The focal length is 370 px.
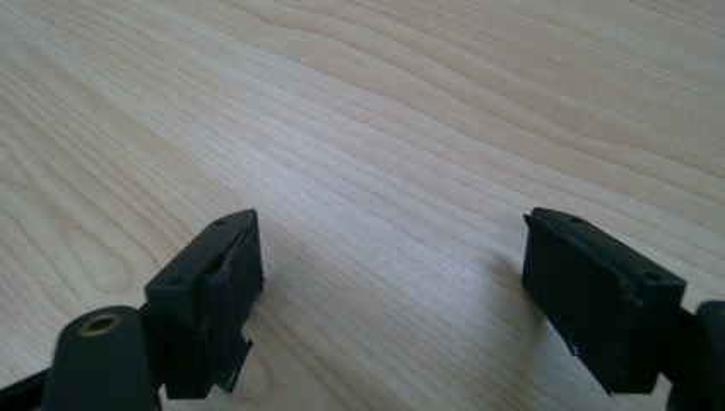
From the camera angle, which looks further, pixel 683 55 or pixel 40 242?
pixel 683 55

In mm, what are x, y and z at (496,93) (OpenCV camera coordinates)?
(52, -43, 143)

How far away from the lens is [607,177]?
0.124m

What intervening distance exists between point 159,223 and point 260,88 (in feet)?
0.205

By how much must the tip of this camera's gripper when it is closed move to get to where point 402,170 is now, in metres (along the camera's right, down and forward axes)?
(0.005, -0.018, 0.013)

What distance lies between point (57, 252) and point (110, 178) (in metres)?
0.027

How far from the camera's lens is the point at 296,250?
111 millimetres

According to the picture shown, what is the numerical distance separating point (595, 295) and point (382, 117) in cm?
9.2

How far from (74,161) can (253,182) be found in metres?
0.063

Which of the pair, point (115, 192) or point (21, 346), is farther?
point (115, 192)

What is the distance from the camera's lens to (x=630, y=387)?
0.063m

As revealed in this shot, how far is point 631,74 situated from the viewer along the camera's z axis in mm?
148

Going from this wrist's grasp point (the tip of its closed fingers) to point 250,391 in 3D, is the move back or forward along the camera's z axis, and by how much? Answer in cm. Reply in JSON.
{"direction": "back", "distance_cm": 1.9}

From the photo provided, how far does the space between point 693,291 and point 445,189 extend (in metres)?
0.076

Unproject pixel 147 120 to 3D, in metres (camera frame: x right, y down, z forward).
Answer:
(-0.078, -0.031, 0.135)

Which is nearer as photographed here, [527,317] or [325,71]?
[527,317]

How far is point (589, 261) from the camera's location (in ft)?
0.225

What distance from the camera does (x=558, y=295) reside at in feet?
0.257

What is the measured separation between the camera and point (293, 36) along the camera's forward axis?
0.158 metres

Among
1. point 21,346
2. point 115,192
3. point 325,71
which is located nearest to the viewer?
point 21,346

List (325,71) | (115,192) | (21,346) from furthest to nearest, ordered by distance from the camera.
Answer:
1. (325,71)
2. (115,192)
3. (21,346)

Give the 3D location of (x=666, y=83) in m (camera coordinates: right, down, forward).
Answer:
(0.120, -0.048, 0.146)

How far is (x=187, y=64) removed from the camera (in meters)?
0.149

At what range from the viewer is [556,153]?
0.129 meters

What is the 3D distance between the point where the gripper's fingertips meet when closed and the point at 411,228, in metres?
0.007

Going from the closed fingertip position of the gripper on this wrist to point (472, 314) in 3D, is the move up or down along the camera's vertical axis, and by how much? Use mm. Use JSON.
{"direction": "down", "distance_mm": 24}

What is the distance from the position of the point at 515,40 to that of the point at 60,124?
0.181 metres
